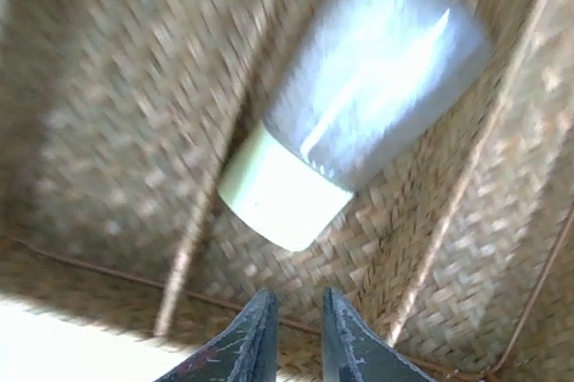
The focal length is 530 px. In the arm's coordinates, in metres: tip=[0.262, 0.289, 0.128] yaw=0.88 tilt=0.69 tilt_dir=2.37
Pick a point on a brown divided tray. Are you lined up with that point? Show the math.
Brown divided tray: pixel (482, 252)
Where the gripper would land if lowered straight down: (291, 249)
Error right in the picture ≈ 0.097 m
Error up in the picture ≈ -0.013 m
Picture right, in the arm's axes = (cos(yaw), sin(yaw)) = (cos(0.88), sin(0.88)) = (0.637, 0.771)
Picture up, in the arm's axes = (-sin(yaw), cos(yaw)) = (-0.771, 0.637)
Move = error right × picture right + error up × picture up = 0.097 × (0.637, 0.771) + (-0.013) × (-0.771, 0.637) = (0.072, 0.067) m
New position = tip + move = (0.262, 0.289) + (0.072, 0.067) = (0.334, 0.356) m
Length of the move = √(0.072² + 0.067²) = 0.098 m
Lined up (within 0.02 m)? 0.098 ≥ 0.02, so no
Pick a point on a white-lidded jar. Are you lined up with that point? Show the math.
White-lidded jar: pixel (393, 55)
Where the gripper would land if lowered straight down: (291, 249)
Error right in the picture ≈ 0.036 m
Error up in the picture ≈ 0.073 m
Picture right, in the arm's axes = (cos(yaw), sin(yaw)) = (cos(0.88), sin(0.88)) = (0.637, 0.771)
Picture up, in the arm's axes = (-sin(yaw), cos(yaw)) = (-0.771, 0.637)
Move = error right × picture right + error up × picture up = 0.036 × (0.637, 0.771) + 0.073 × (-0.771, 0.637) = (-0.033, 0.074) m
New position = tip + move = (0.262, 0.289) + (-0.033, 0.074) = (0.229, 0.363) m
Length of the move = √((-0.033)² + 0.074²) = 0.081 m
Lined up (within 0.02 m)? 0.081 ≥ 0.02, so no
